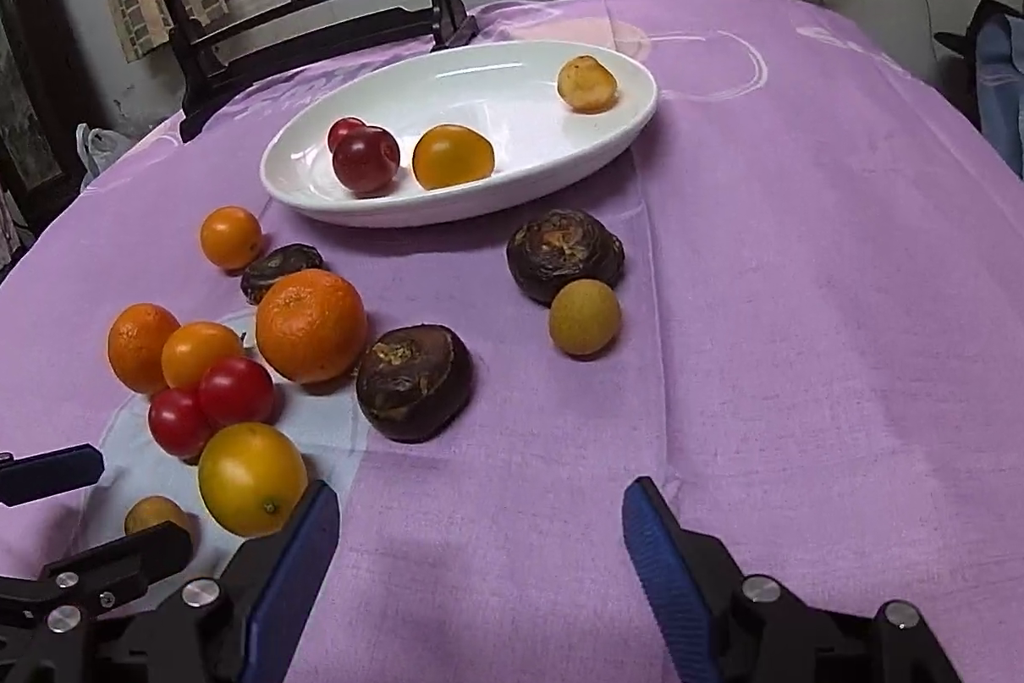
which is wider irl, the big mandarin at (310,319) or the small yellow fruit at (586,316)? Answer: The big mandarin.
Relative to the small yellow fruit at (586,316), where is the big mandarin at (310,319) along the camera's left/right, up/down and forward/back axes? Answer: 9.9 centimeters left / 0.0 centimeters down / 0.8 centimeters forward.
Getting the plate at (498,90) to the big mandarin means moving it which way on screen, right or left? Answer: Left.
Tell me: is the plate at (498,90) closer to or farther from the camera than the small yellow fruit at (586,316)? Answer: Farther.
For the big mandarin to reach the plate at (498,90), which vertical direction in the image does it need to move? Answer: Up.
